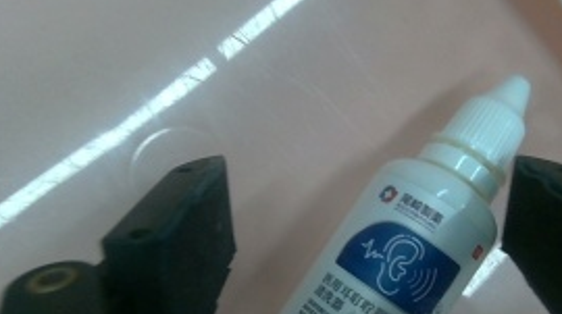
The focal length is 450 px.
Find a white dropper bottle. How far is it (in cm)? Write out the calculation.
Location: (365, 310)
Edges: (358, 197), (471, 275)
Apparent span = sqrt((471 - 358)**2 + (275 - 197)**2) = 137 px
Physical span ~ 2.9 cm
Depth = focal length * physical span / apparent span = 450 * 2.9 / 137 = 9.5 cm
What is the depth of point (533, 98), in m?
0.125
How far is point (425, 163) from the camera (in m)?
0.096
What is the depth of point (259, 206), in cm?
11.6
